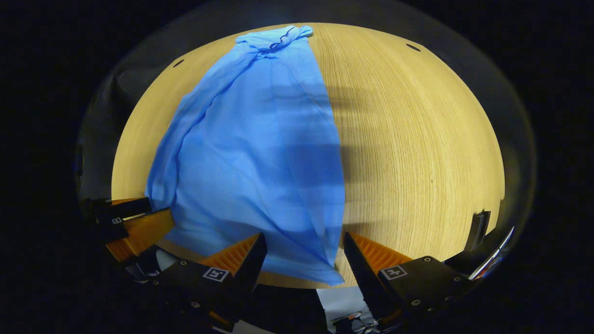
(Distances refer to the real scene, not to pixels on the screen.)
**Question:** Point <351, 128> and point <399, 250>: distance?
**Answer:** Approximately 6.4 in

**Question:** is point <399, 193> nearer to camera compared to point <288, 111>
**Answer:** Yes

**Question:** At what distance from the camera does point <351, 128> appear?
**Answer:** Approximately 6.1 in

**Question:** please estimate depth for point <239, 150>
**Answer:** Approximately 6.0 in

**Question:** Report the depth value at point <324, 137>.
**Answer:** Approximately 6.0 in

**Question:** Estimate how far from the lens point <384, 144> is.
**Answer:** Approximately 5.8 in

